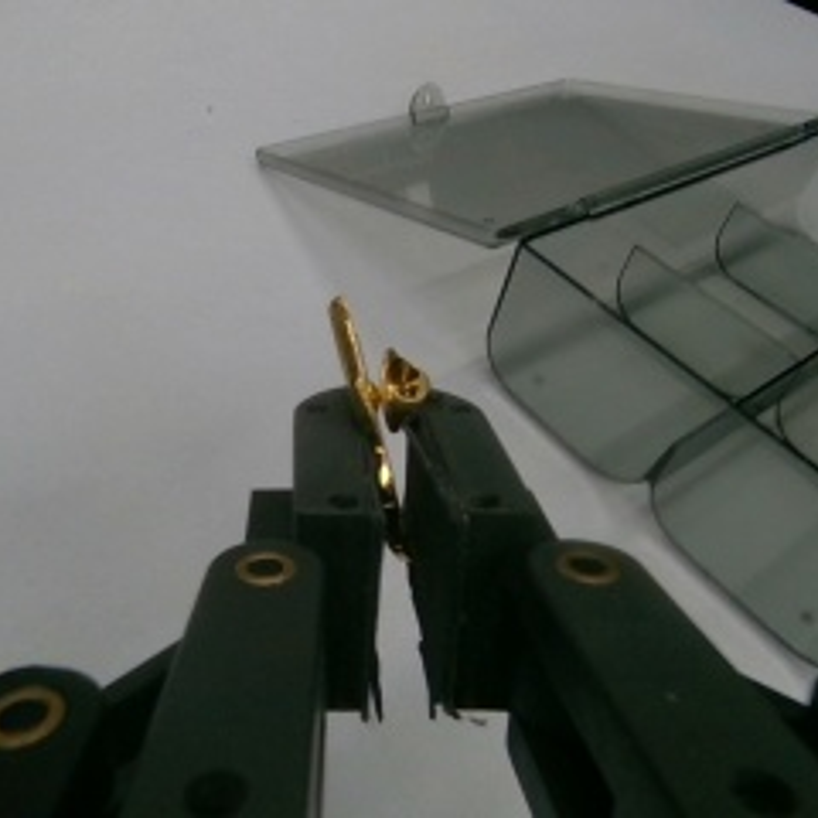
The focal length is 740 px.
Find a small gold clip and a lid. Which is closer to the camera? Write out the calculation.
Small gold clip: at (390, 400), depth ~ 10.7 cm
Lid: at (499, 165), depth ~ 30.7 cm
Depths: 10.7 < 30.7
Answer: small gold clip
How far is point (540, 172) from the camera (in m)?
0.307
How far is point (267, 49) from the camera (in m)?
0.356
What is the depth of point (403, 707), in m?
0.152
